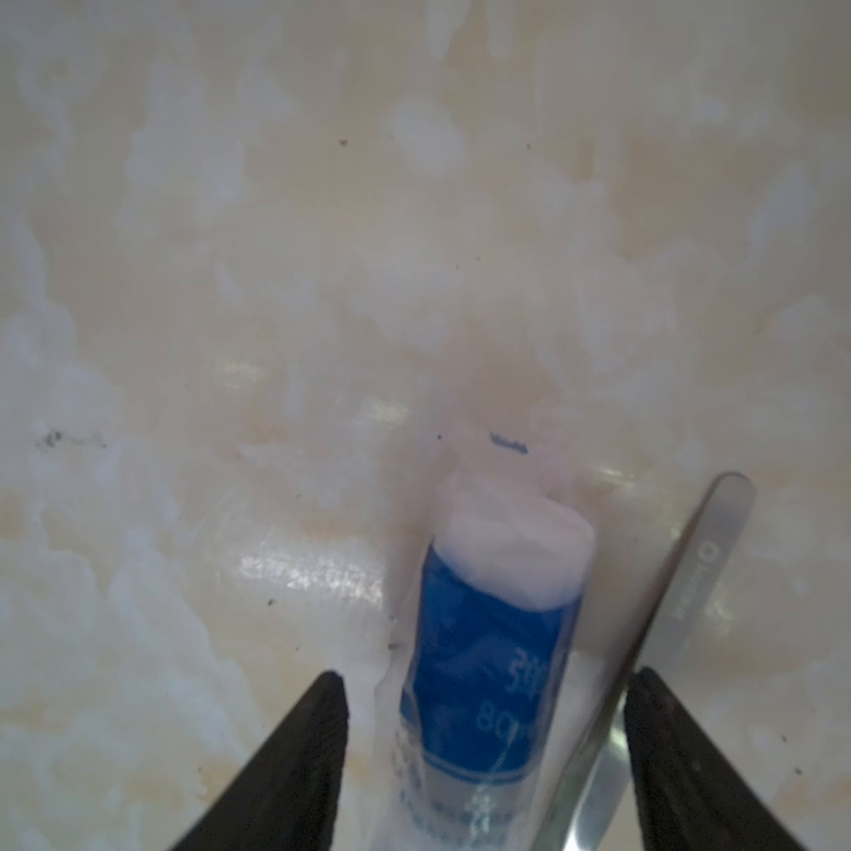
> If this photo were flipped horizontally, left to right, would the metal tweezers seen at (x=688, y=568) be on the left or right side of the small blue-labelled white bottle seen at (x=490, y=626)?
Left.
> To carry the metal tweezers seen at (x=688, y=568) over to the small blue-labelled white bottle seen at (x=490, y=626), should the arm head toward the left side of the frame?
Yes.
